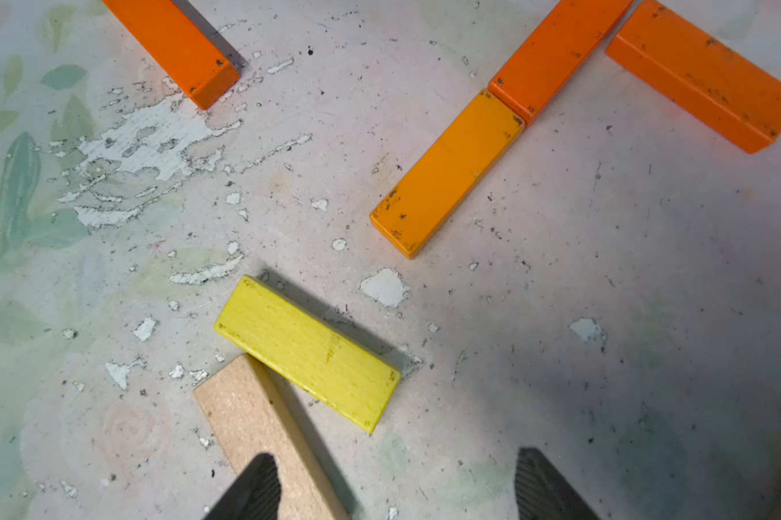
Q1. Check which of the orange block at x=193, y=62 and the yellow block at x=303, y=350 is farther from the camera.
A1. The orange block is more distant.

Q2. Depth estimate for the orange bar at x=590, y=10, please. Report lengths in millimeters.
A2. The depth is 202 mm.

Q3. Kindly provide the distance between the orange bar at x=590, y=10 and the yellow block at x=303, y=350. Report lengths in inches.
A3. Somewhere around 8.6 in.

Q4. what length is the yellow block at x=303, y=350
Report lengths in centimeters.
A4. It's about 8.9 cm long.

